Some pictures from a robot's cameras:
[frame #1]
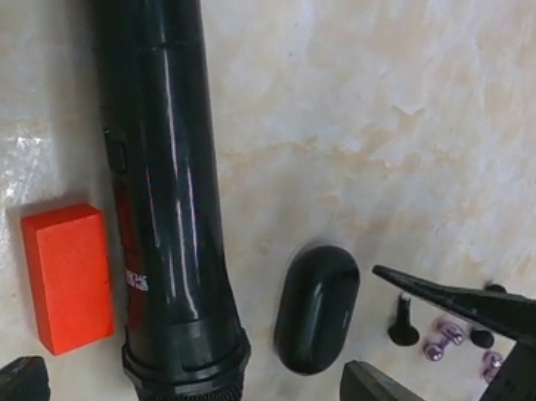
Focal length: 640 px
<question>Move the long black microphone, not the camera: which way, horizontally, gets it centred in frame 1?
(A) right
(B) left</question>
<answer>(A)</answer>
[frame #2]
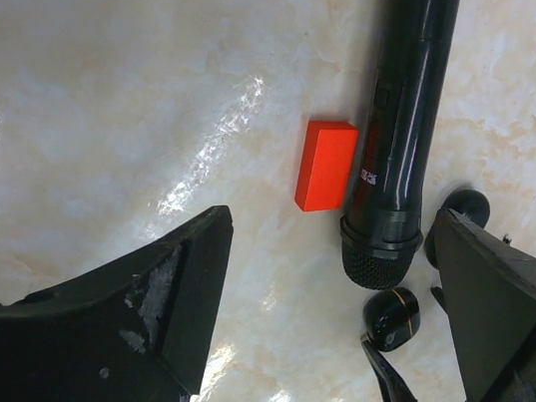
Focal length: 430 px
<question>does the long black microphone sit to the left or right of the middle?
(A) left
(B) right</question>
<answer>(B)</answer>
